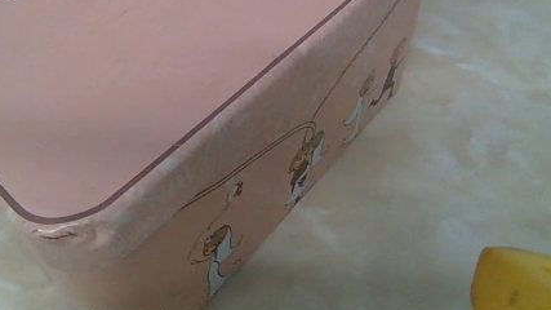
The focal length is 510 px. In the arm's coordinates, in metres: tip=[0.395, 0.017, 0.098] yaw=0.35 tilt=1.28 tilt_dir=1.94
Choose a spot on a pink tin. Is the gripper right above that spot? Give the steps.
Pink tin: at (132, 66)
Spot straight below the gripper: (226, 281)
Gap right in the picture ≈ -0.025 m
Gap up in the picture ≈ 0.060 m
Picture right, in the arm's axes = (cos(yaw), sin(yaw)) = (cos(0.35), sin(0.35)) = (0.939, 0.343)
Picture up, in the arm's axes = (-sin(yaw), cos(yaw)) = (-0.343, 0.939)
Move = gap right × picture right + gap up × picture up = -0.025 × (0.939, 0.343) + 0.060 × (-0.343, 0.939) = (-0.044, 0.048) m
Goal = tip + move = (0.395, 0.017) + (-0.044, 0.048) = (0.351, 0.065) m
Length of the move = √((-0.044)² + 0.048²) = 0.065 m
Lined up (within 0.02 m)? 0.065 ≥ 0.02, so no
